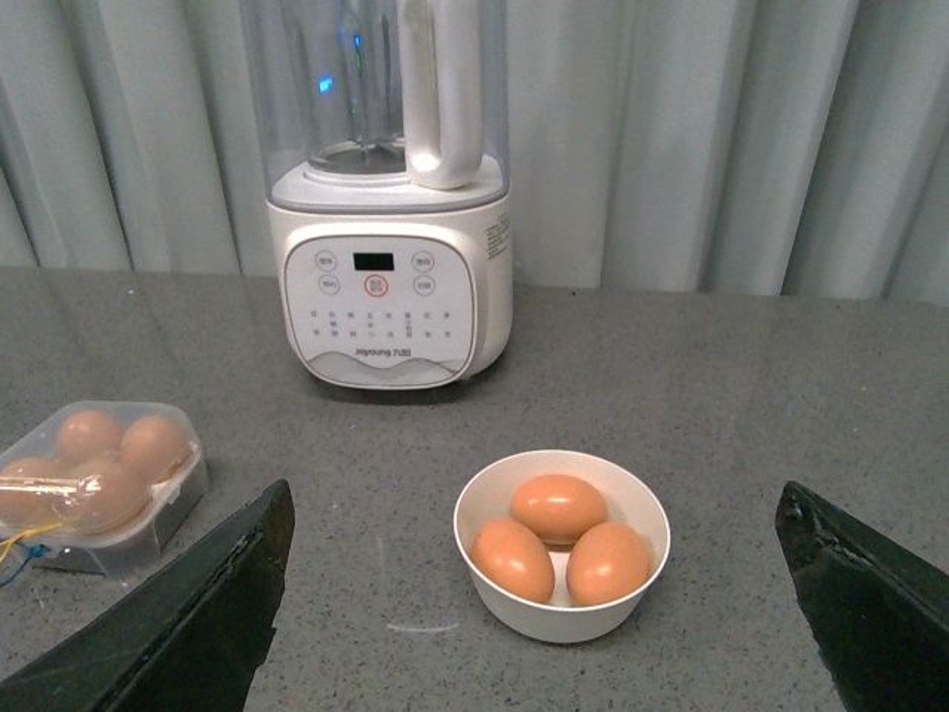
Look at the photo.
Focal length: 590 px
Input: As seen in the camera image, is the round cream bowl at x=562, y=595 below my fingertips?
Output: yes
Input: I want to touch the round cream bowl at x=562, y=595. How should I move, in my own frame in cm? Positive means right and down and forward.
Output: (4.0, 20.7, 14.4)
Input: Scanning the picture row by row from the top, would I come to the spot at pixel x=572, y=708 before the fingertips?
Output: no
